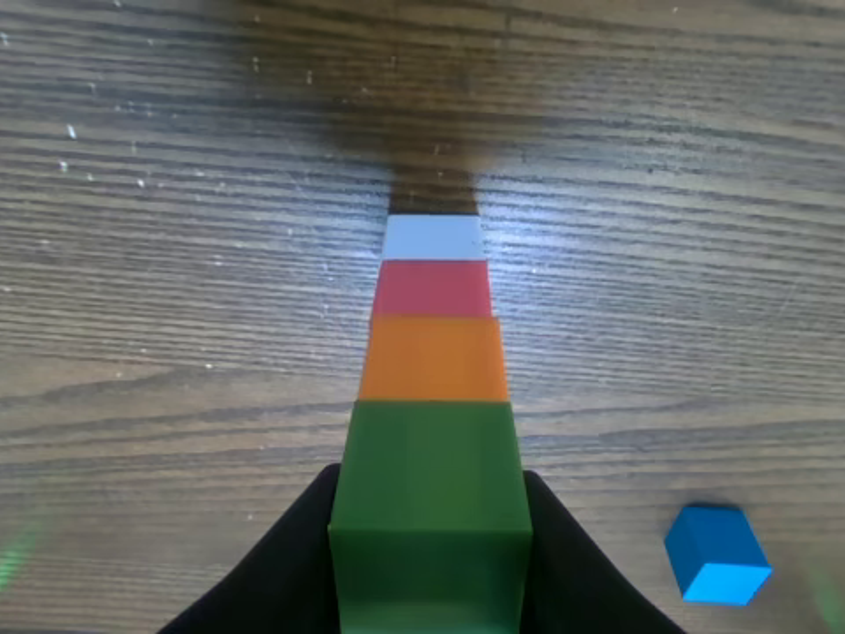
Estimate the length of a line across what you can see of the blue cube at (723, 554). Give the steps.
Real size ≈ 3.5 cm
Edges: (668, 554), (764, 554)
Size in pixels = 764 − 668 = 96 px
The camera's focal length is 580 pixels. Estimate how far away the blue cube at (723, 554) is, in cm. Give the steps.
Distance from the camera = focal length × real size ÷ size in pixels = 580 × 3.5 ÷ 96 = 21.1 cm
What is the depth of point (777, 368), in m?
0.190
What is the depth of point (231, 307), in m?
0.181
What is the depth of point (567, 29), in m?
0.133
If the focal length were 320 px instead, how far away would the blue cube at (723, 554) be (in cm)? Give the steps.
Distance from the camera = focal length × real size ÷ size in pixels = 320 × 3.5 ÷ 96 = 11.7 cm
